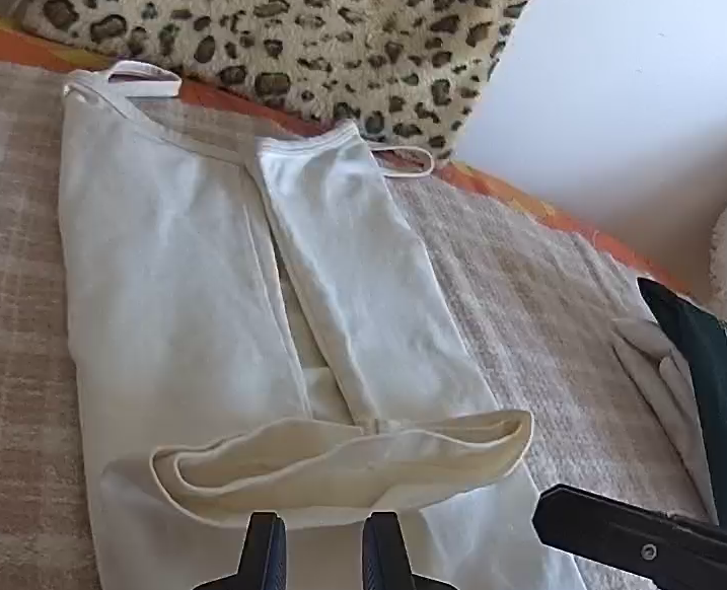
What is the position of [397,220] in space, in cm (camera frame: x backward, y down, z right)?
(-35.3, -4.3, 2.0)

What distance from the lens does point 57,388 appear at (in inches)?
7.57

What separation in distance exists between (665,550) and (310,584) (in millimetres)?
111

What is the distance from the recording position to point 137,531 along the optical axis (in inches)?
6.22

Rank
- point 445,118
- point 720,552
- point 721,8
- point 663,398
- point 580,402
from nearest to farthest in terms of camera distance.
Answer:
point 720,552 → point 580,402 → point 663,398 → point 445,118 → point 721,8

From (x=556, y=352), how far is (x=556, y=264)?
132mm

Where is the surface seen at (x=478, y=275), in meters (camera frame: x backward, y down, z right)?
(-0.414, -0.014, 0.077)

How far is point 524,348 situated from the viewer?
0.376 meters

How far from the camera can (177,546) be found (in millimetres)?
159

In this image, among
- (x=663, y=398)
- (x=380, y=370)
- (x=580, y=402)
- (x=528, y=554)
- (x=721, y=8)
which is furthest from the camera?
(x=721, y=8)

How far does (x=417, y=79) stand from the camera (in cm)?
47.4

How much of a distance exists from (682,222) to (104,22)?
801 mm

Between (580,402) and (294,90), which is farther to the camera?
(294,90)

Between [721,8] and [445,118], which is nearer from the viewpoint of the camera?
[445,118]

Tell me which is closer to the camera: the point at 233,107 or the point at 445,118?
the point at 233,107

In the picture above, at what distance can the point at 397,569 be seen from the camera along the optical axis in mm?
103

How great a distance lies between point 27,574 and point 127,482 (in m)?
0.041

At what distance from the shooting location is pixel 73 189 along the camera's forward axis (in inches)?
10.03

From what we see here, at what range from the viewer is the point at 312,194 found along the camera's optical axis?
33.8 cm

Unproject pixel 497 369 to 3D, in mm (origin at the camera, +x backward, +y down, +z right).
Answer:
(-343, 41, 75)

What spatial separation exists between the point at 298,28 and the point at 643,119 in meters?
0.470

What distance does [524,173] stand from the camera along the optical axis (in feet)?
2.327

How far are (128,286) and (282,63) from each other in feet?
0.876
